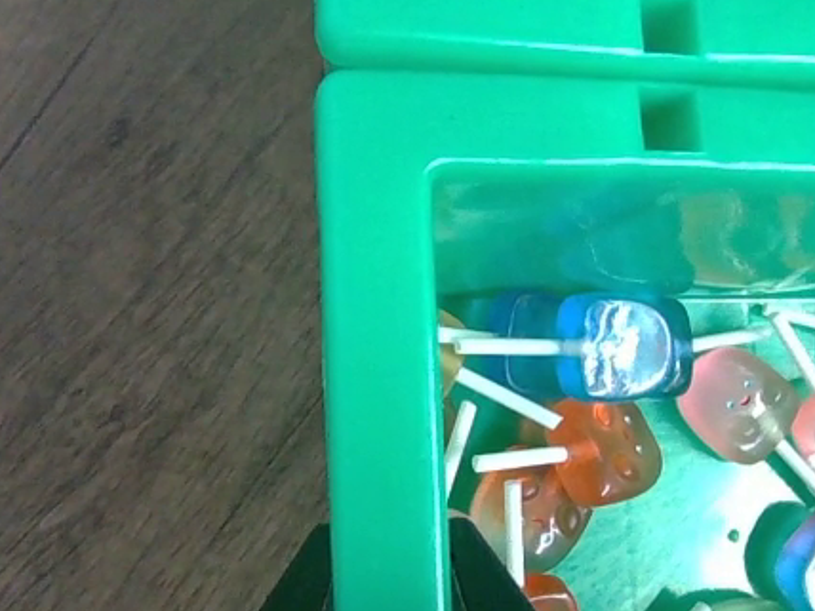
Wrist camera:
1. Do the gripper's fingertips sit more than 0.1 metres away from the green tray @ 402,2, measured in a straight line? Answer yes or no.
No
2. In the wrist camera's frame, what's the left/right, up/down and forward/back translation from the bin @ 469,187 to the green tray @ 402,2?
Left: 0.007 metres, then up: 0.017 metres, then back: 0.005 metres
